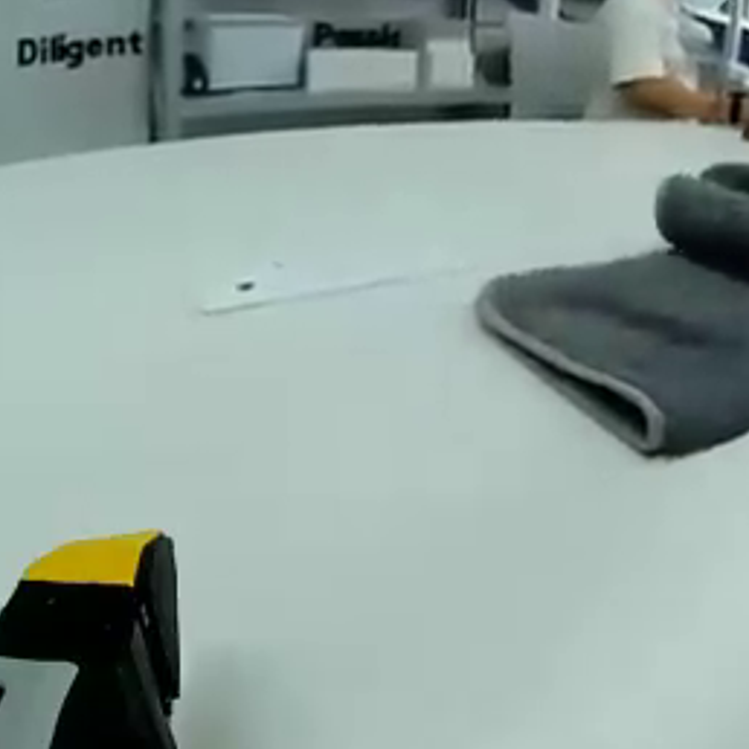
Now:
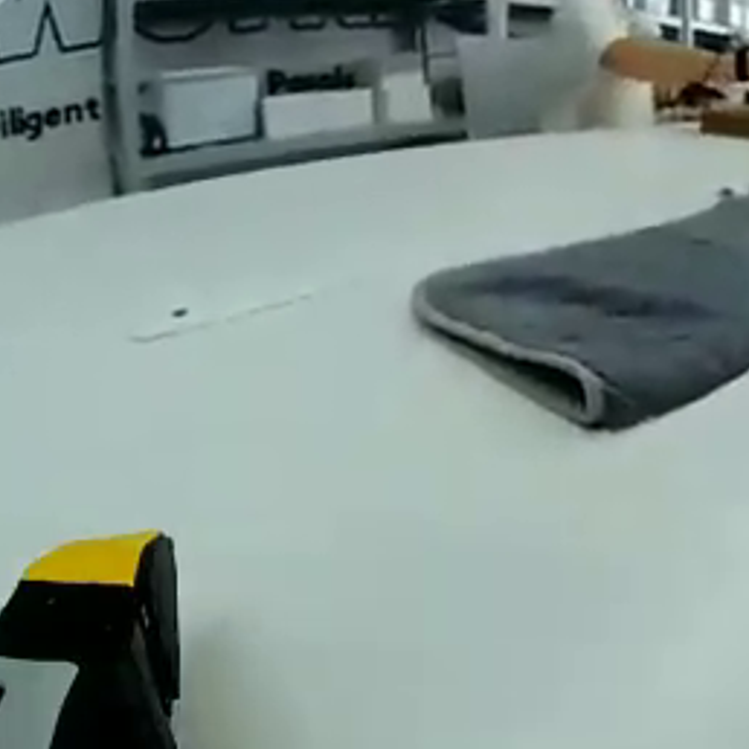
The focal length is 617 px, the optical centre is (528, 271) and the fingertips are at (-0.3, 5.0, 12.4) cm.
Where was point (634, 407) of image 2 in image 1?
[687, 439]
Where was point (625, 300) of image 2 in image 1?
[685, 329]
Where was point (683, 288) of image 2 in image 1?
[738, 323]
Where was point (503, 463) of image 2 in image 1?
[562, 482]
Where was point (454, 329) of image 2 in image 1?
[522, 341]
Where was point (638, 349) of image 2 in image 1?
[695, 381]
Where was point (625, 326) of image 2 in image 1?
[684, 357]
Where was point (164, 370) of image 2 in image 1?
[213, 348]
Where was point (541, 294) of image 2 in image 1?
[607, 315]
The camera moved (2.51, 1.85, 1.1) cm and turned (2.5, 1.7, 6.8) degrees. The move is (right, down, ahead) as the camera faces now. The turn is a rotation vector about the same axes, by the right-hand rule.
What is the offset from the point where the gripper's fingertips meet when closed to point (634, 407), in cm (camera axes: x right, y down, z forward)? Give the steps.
Same point in image 1: (687, 439)
Lens distortion: too large to triangulate
Depth by eye ≈ 20.5 cm
Right of the camera ≈ 3.6 cm
Down from the camera ≈ 4.7 cm
From the fingertips = (right, down, depth) - fingertips = (3.6, 4.7, 20.5) - (-0.3, 5.0, 12.4) = (3.9, -0.3, 8.1) cm
Between the fingers? no
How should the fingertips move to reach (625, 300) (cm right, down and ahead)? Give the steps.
Same point in image 1: (685, 329)
Lens distortion: too large to triangulate
Depth by eye ≈ 29.4 cm
Right of the camera = (x - centre x) × depth / focal length = (625 - 528) × 29.4 / 617 = 4.6 cm
Down from the camera = (y - centre y) × depth / focal length = (300 - 271) × 29.4 / 617 = 1.4 cm
From the fingertips = (right, down, depth) - fingertips = (4.6, 1.4, 29.4) - (-0.3, 5.0, 12.4) = (4.9, -3.6, 17.0) cm
Between the fingers? no
